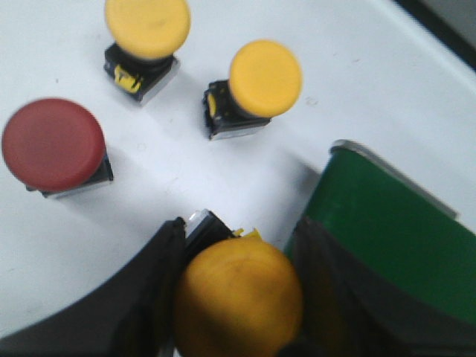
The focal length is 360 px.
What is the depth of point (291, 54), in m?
0.188
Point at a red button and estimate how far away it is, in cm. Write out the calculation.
Position in the image: (53, 146)
Endpoints: (43, 99), (62, 190)
Span in pixels = sqrt((62 - 43)^2 + (190 - 99)^2) = 93 px
Physical span: about 3.9 cm
Distance from the camera = focal length * physical span / span in pixels = 360 * 3.9 / 93 = 15.1 cm
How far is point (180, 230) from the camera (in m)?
0.118
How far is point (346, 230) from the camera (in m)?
0.189
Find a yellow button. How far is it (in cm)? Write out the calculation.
Position in the image: (149, 29)
Endpoints: (110, 29), (189, 29)
Span in pixels = 189 - 110 = 79 px
Physical span: about 3.5 cm
Distance from the camera = focal length * physical span / span in pixels = 360 * 3.5 / 79 = 15.9 cm
